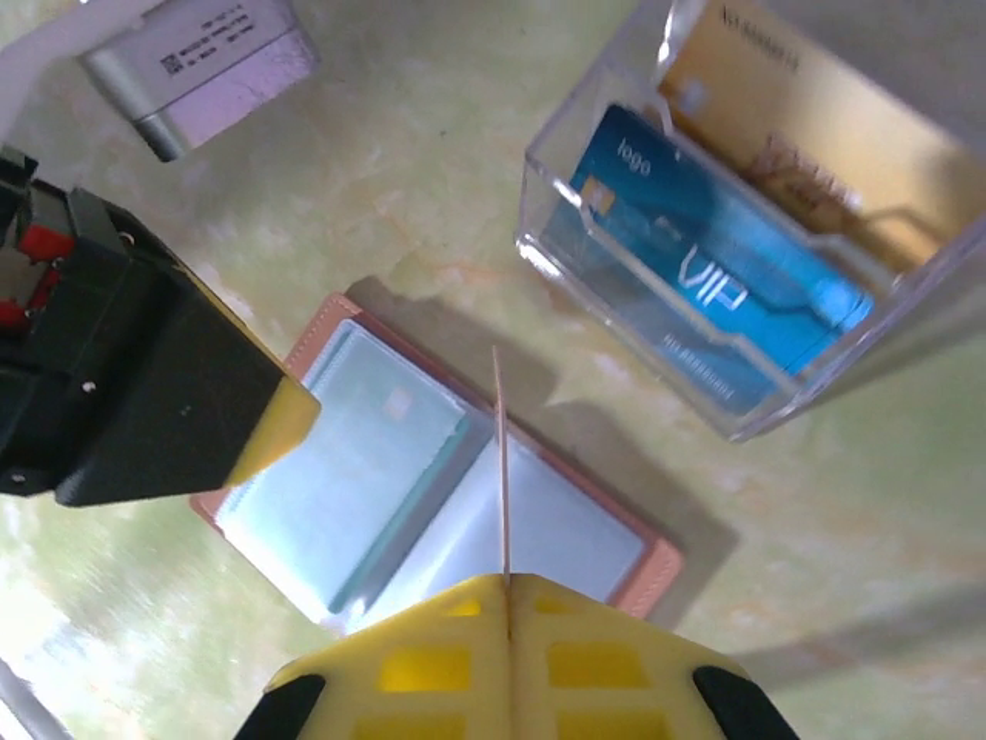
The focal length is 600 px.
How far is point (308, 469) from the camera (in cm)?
22.0
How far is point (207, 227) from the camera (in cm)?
25.2
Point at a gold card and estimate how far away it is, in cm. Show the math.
Position in the image: (854, 162)
Endpoints: (682, 47), (957, 235)
Size in pixels = √((957 − 682)² + (235 − 47)²) = 333 px
True size ≈ 8.4 cm
Depth = focal length × true size ÷ size in pixels = 600 × 8.4 ÷ 333 = 15.1 cm
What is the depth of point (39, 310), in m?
0.104
